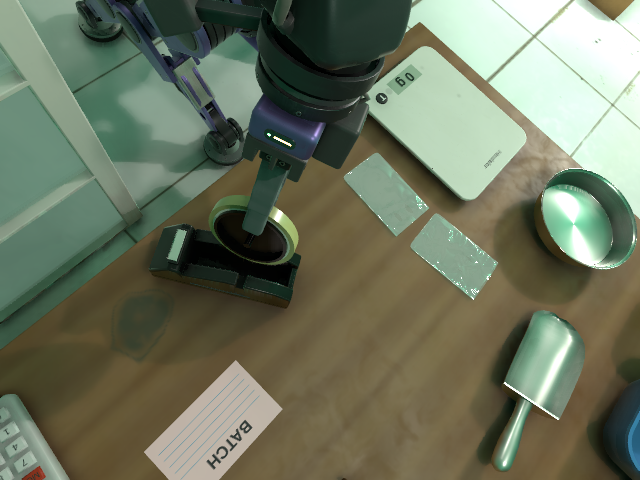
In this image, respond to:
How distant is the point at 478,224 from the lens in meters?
0.592

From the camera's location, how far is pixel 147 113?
3.012 feet

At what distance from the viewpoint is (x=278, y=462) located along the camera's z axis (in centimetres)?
45.2

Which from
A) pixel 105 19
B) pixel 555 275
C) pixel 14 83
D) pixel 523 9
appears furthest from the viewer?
pixel 523 9

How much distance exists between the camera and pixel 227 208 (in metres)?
0.365

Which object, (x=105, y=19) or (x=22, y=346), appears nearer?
(x=22, y=346)

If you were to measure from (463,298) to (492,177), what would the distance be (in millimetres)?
183

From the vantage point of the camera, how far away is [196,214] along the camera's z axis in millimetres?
519

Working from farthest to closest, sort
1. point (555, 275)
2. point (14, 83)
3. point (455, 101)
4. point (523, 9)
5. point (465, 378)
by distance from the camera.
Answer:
point (523, 9), point (455, 101), point (555, 275), point (465, 378), point (14, 83)

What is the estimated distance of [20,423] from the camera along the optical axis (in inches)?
16.05

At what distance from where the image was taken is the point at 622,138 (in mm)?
1167

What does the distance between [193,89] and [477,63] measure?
793mm

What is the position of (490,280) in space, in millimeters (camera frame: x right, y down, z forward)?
(232, 55, 569)

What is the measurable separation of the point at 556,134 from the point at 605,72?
0.316 metres

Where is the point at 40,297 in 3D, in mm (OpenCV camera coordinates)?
(-513, 106, 766)

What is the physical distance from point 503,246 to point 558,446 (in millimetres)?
259

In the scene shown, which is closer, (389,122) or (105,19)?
(389,122)

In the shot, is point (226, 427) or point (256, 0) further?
point (256, 0)

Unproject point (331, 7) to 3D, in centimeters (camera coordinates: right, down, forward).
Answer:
(0.5, -9.8, 17.6)

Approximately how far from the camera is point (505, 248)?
0.589 m

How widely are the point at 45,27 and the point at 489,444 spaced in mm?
1174

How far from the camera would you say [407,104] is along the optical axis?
2.005ft

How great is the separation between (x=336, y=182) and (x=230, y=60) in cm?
60.4
